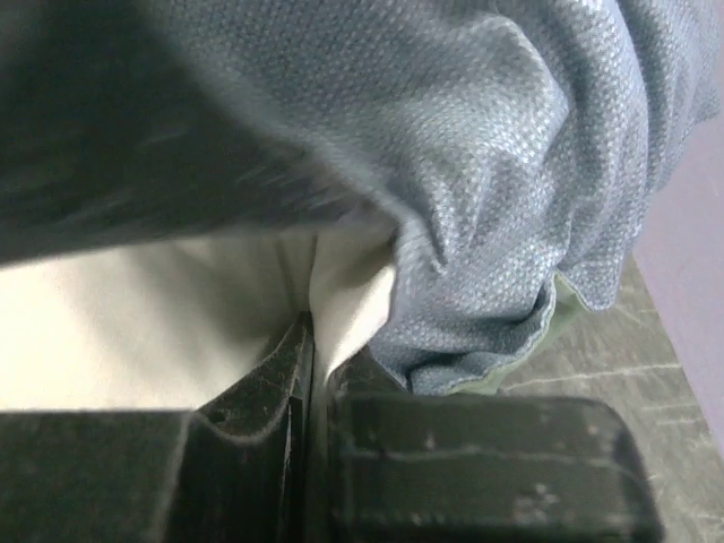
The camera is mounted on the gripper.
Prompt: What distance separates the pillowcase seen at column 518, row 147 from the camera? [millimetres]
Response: approximately 133mm

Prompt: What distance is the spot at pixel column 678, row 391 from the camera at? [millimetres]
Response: approximately 569mm

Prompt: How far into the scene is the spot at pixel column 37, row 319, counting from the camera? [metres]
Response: approximately 0.169m

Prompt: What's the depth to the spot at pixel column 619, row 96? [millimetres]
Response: approximately 148mm

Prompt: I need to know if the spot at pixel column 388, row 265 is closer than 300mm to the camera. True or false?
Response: true

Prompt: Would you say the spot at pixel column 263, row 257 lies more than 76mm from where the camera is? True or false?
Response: true

